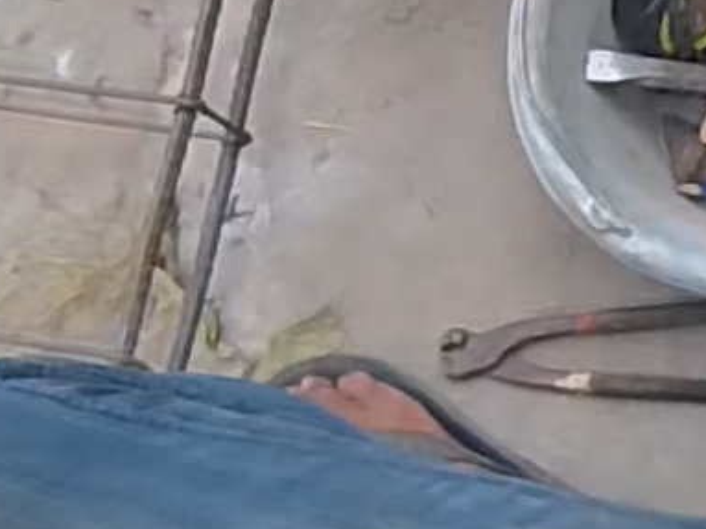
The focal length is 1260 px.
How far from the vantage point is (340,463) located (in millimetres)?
367

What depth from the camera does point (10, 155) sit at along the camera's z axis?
2.876 feet

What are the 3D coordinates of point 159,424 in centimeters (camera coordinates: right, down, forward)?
(-4.9, 4.2, 35.0)

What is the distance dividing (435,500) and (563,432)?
1.337 ft

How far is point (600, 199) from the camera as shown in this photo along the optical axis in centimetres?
61.6

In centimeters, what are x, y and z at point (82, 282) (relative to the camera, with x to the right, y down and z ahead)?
(-16.8, 1.1, 85.2)

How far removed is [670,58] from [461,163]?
17.3 centimetres

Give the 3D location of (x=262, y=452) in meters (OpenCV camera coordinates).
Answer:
(-0.023, 0.051, 0.354)

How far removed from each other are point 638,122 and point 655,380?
15.5 cm

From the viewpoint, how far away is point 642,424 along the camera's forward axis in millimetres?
746

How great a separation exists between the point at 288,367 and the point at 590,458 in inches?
7.68

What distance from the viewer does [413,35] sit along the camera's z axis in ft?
2.715

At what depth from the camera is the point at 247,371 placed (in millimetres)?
817

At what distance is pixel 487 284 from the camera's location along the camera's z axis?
784 millimetres

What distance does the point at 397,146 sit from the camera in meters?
0.819

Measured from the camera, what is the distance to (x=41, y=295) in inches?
33.78

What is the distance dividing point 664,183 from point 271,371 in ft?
0.895
